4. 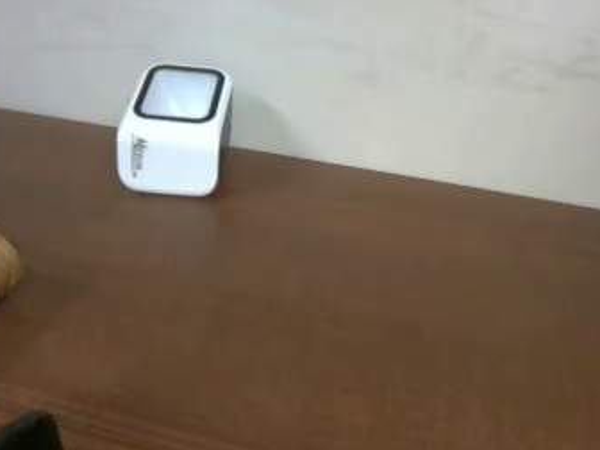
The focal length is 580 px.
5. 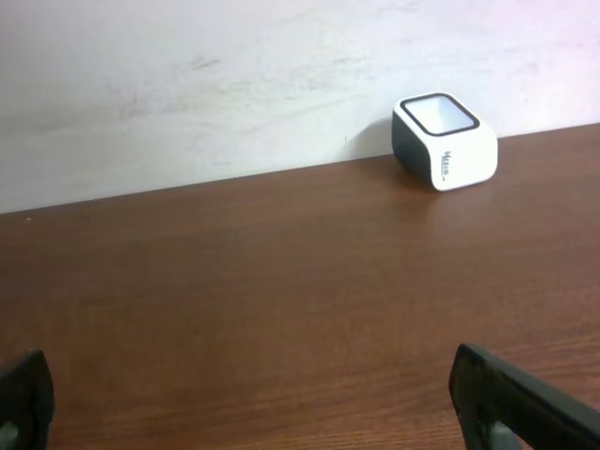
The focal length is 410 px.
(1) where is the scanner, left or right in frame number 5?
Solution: right
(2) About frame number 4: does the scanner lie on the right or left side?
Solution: left
